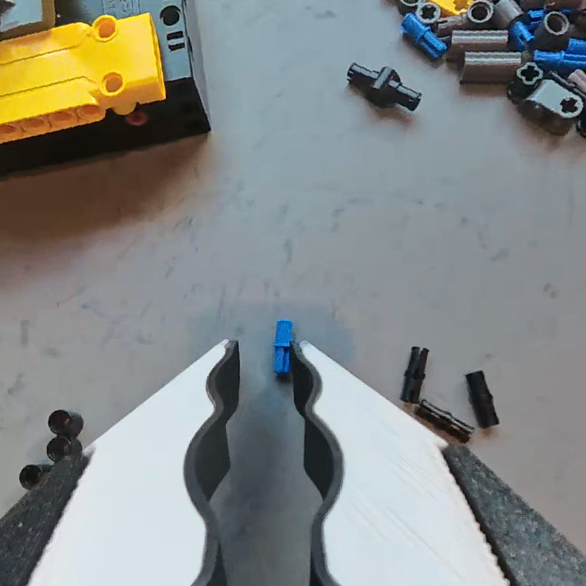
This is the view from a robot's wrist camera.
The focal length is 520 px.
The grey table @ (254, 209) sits 17.3 cm from the camera.
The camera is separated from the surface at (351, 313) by 16.0 cm.
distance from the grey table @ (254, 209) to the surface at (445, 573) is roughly 12.7 cm
